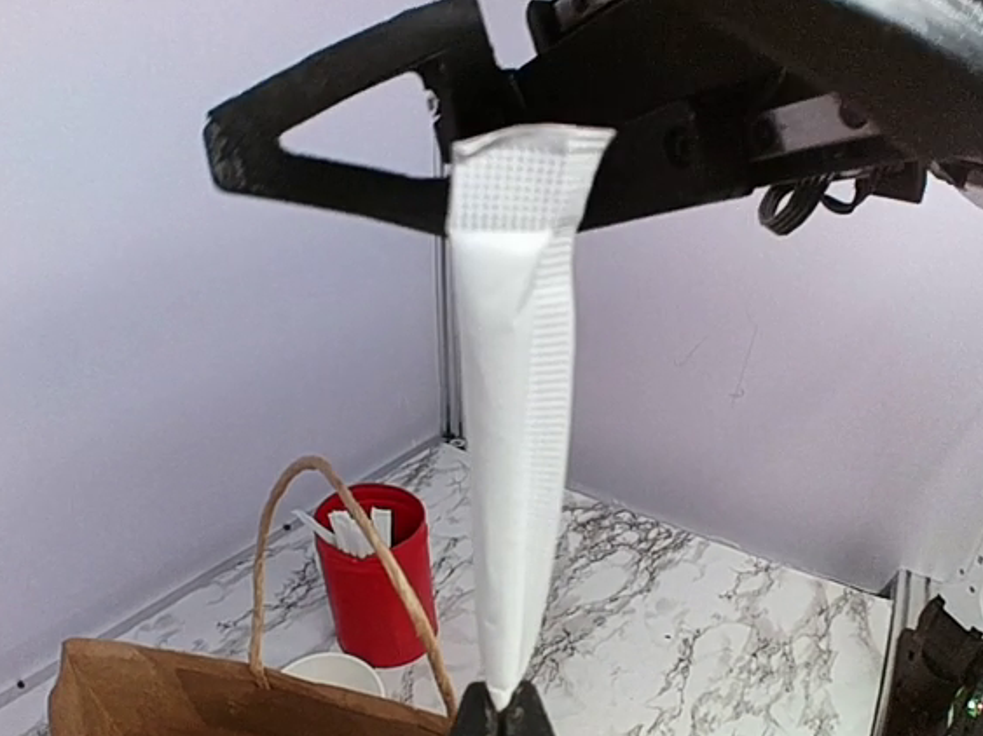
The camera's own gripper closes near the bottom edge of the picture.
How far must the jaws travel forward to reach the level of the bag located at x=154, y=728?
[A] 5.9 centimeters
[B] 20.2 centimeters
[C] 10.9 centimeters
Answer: [A] 5.9 centimeters
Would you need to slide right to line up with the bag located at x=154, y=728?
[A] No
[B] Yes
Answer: [A] No
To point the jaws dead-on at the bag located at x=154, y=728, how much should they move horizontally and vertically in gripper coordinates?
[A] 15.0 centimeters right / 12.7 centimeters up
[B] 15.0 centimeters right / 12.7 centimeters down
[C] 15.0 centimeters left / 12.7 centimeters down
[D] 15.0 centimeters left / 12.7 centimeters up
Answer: [C] 15.0 centimeters left / 12.7 centimeters down
